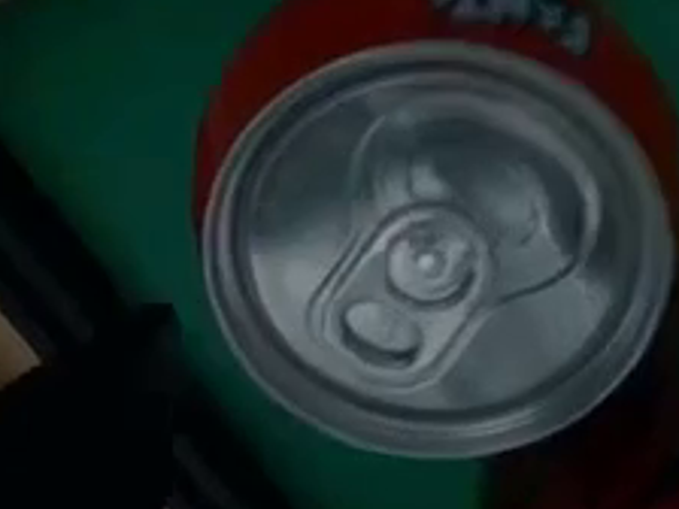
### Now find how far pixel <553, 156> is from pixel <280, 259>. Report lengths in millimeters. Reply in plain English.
Close to 34 millimeters.

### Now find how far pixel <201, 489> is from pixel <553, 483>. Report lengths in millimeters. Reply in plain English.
Close to 145 millimeters.

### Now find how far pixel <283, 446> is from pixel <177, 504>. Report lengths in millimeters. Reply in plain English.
Close to 34 millimeters.

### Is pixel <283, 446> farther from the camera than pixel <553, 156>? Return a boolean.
true

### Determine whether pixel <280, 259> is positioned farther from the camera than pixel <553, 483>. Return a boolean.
false

